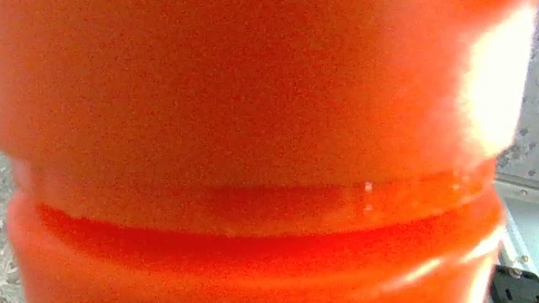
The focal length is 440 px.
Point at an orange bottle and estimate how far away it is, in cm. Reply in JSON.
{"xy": [253, 135], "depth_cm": 4.1}
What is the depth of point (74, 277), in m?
0.047
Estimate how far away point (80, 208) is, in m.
0.048
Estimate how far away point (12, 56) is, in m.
0.043
